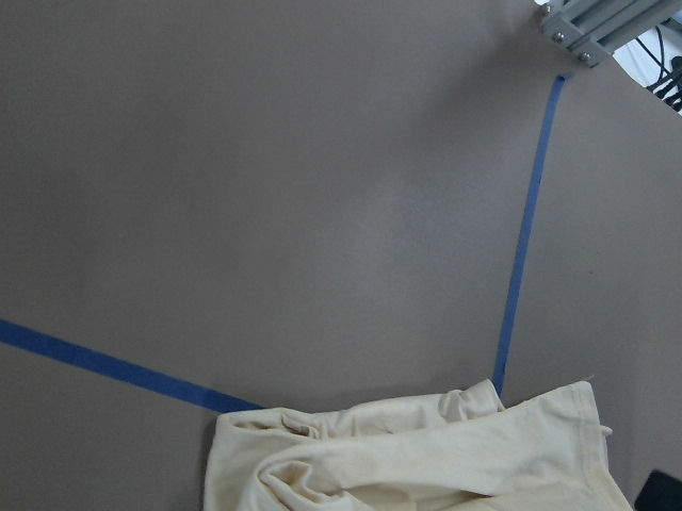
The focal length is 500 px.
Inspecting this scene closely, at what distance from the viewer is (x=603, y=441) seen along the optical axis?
38.0cm

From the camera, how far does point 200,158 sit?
0.299 metres

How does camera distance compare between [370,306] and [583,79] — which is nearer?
[370,306]

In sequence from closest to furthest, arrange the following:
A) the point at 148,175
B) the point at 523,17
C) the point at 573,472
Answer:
the point at 148,175 → the point at 573,472 → the point at 523,17

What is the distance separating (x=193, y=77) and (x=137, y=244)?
111 mm

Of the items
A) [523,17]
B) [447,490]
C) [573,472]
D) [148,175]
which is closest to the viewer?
[148,175]

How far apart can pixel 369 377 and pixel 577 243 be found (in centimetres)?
22.2

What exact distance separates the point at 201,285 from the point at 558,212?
0.967ft

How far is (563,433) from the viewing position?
358 millimetres

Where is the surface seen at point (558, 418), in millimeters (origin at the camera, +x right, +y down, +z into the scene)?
(157, 116, 358)

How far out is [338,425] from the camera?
0.945 feet

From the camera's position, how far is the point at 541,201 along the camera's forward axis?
1.331ft

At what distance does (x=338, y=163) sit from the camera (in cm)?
33.6

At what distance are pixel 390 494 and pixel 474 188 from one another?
0.734ft

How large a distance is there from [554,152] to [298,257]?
9.93 inches

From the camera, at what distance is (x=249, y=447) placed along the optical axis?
26.8 centimetres

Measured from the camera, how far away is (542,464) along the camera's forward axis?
348mm

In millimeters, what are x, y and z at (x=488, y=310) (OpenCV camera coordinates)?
(108, 38, 364)

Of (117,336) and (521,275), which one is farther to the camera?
(521,275)

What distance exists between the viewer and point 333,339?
31.1 cm

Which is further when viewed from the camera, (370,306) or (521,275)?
(521,275)

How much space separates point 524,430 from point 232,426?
201mm

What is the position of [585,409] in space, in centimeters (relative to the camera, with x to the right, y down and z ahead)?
(18.1, 11.2, 36.7)
